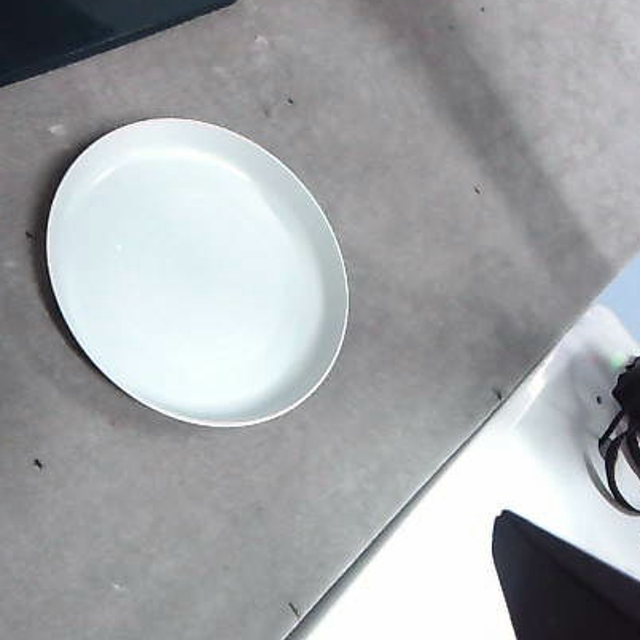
is the white plate thinner than 80 mm across
Return a boolean.
=> false
distance the dark tray at (26, 26) and the grey table at (456, 249)
No need to be exact.
=> about 322 mm
